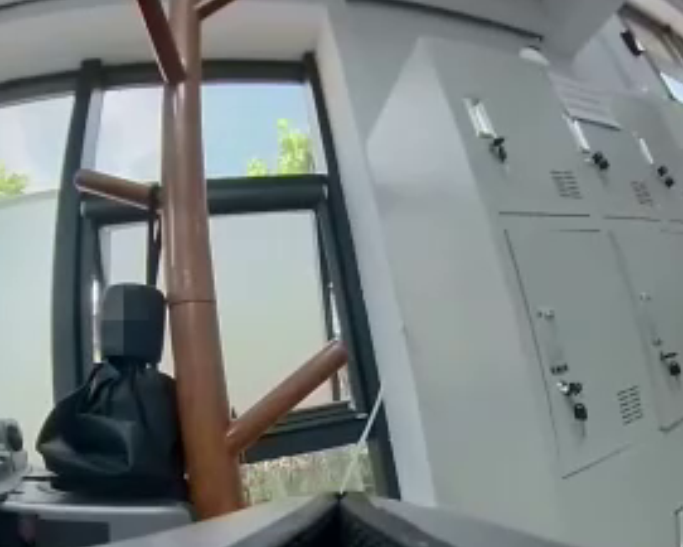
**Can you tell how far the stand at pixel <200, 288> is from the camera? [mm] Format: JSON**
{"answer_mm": 239}

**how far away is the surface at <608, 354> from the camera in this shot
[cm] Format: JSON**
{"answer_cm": 58.2}

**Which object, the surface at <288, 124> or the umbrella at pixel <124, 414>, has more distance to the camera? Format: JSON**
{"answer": "surface at <288, 124>"}

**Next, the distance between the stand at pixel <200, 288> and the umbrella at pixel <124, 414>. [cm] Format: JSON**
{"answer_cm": 9.1}

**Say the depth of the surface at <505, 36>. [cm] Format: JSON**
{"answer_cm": 165.7}

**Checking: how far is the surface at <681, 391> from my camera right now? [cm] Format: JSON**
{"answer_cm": 60.1}

